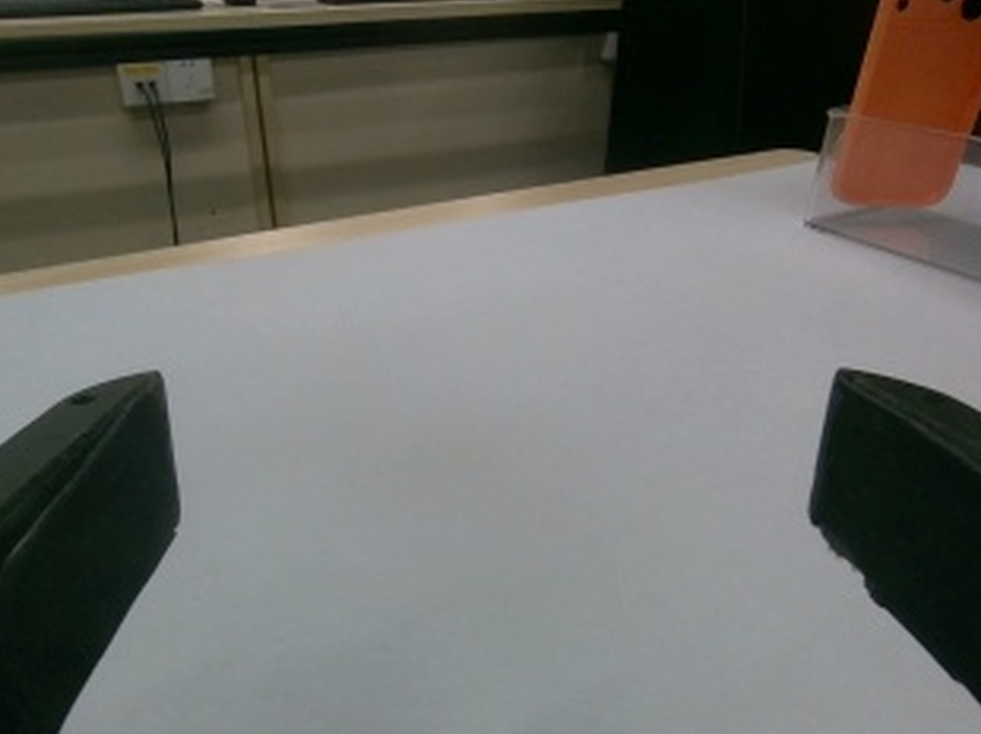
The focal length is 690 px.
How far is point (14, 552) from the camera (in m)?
0.062
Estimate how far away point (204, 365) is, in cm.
30.9
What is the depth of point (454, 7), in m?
1.379
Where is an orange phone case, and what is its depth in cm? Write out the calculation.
Position in the image: (938, 30)
Endpoints: (862, 69), (975, 110)
Apparent span = sqrt((975 - 862)^2 + (110 - 69)^2) = 120 px
Real span ≈ 7.1 cm
Depth = focal length * real span / apparent span = 690 * 7.1 / 120 = 40.8 cm
